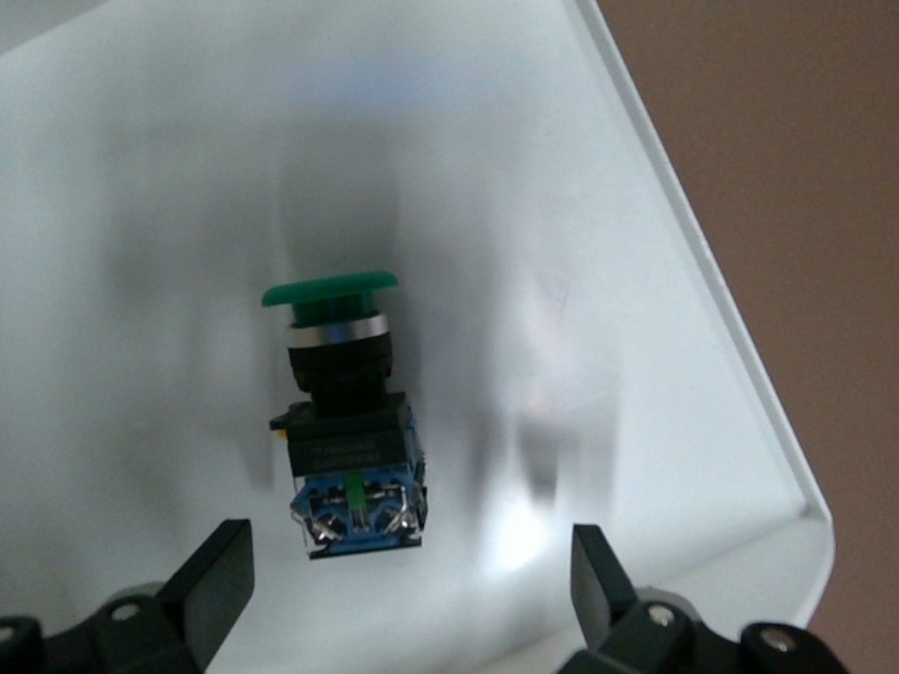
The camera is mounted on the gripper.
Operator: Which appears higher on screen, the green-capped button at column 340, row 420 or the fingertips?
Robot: the green-capped button at column 340, row 420
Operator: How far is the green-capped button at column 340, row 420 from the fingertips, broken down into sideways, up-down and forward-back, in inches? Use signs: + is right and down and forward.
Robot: -0.8, -1.5, -0.2
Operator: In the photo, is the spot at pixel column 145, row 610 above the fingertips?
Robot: no
